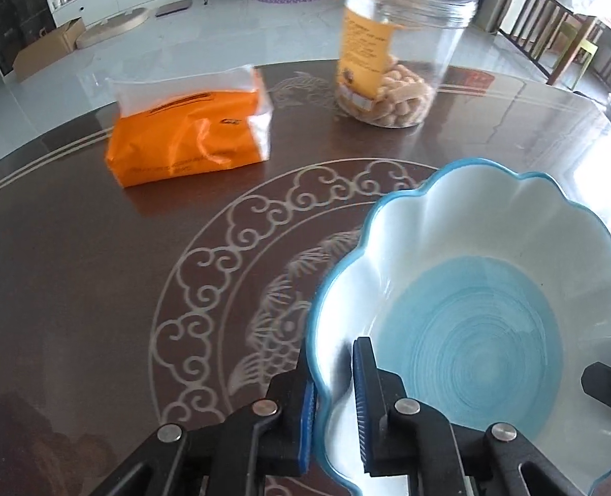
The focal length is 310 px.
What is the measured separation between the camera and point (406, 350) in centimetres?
13.0

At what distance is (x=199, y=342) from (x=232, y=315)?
3.1cm

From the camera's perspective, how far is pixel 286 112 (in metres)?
0.308

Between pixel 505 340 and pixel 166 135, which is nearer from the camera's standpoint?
pixel 505 340

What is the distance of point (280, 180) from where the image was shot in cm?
26.6

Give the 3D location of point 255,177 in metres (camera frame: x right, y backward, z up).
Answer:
(-0.044, -0.268, 0.061)

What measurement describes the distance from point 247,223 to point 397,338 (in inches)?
6.16

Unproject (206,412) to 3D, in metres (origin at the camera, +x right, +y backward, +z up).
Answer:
(-0.069, -0.183, -0.109)

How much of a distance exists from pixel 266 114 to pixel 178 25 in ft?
6.488

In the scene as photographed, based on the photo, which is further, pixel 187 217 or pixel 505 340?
pixel 187 217

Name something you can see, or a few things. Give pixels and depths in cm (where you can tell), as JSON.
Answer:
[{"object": "clear snack jar", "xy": [402, 50]}, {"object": "scalloped blue bowl", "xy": [474, 319], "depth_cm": 13.4}, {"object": "table", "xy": [76, 283], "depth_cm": 22.1}, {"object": "orange tissue pack", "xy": [189, 141], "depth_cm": 24.0}]

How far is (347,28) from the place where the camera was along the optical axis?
0.749 feet

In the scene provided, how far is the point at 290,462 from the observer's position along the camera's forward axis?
0.206 feet

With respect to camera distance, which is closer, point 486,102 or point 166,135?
point 166,135

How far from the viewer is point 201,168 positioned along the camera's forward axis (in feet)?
0.847

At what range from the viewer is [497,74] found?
38.5 cm

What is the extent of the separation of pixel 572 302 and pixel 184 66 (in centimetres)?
163.0

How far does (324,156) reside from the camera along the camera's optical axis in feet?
0.920
